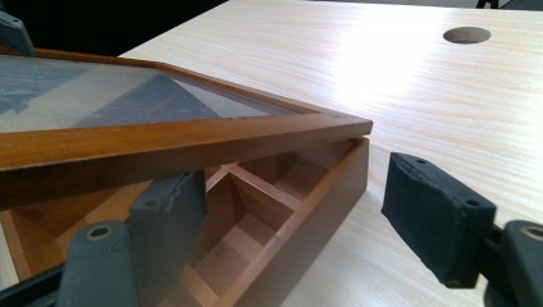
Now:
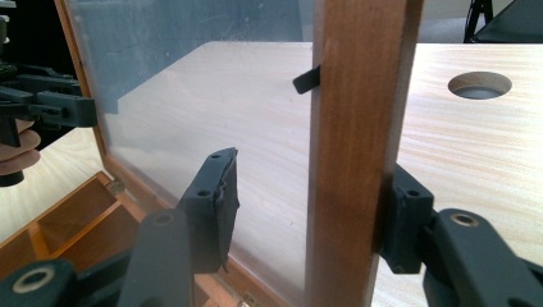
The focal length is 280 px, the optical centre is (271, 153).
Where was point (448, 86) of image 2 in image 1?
[443, 36]
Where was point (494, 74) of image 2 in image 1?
[480, 29]
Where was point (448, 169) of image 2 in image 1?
[435, 84]
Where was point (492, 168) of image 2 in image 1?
[466, 84]
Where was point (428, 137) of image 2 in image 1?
[423, 66]
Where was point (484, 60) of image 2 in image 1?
[475, 19]
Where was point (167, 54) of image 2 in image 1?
out of view
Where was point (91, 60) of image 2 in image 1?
out of view
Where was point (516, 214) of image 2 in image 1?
[476, 107]
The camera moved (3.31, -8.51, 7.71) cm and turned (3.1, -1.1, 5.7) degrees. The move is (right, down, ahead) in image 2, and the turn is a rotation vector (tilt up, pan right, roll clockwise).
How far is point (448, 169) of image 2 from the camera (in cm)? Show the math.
In image 1: (435, 84)
Lens distortion: small
With the camera's turn undone = (435, 84) rotated by (-3.1, 1.1, -5.7) degrees = (433, 83)
Disparity in y = 83 - 169 = -86 px
Pixels from centre = 83 - 153 = -70 px
Depth = (focal length × move down - pixels from centre × move ahead) / disparity = (280 × (-8.51) - (-70) × 7.71) / (-86) = (-2382.8 - (-539.7)) / (-86) = -1843.1 / (-86) = 21.4 cm
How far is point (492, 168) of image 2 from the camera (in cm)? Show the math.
In image 1: (466, 84)
Lens distortion: small
With the camera's turn undone = (466, 84) rotated by (-3.1, 1.1, -5.7) degrees = (464, 80)
Disparity in y = 80 - 168 = -88 px
Pixels from centre = 80 - 153 = -73 px
Depth = (focal length × move down - pixels from centre × move ahead) / disparity = (280 × (-8.51) - (-73) × 7.71) / (-88) = (-2382.8 - (-562.83)) / (-88) = -1819.97 / (-88) = 20.7 cm
